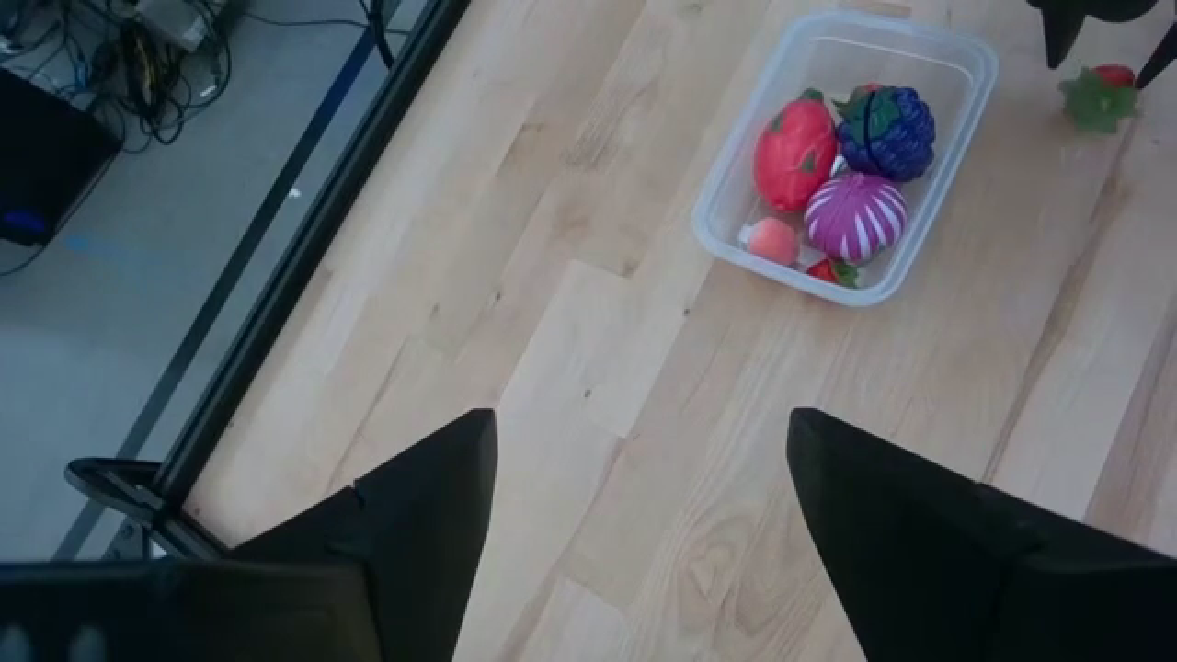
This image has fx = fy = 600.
**Physically speaking, which is wider, the dark purple spiky fruit near [889, 122] or the small green-topped strawberry near [1100, 92]?
(1) the small green-topped strawberry (2) the dark purple spiky fruit**
(2) the dark purple spiky fruit

**If the fingers spread to 30 mm, is the red fruit near [795, 146] narrow enough for them?
(1) No (2) Yes**
(1) No

**Determine if the dark purple spiky fruit near [889, 122] sits right or left of the small green-topped strawberry near [1100, 92] in the picture.
(1) right (2) left**
(2) left

**The red fruit near [795, 146] is where the small green-topped strawberry near [1100, 92] has to end up. Which way does it move, left or right?
(1) left (2) right**
(1) left

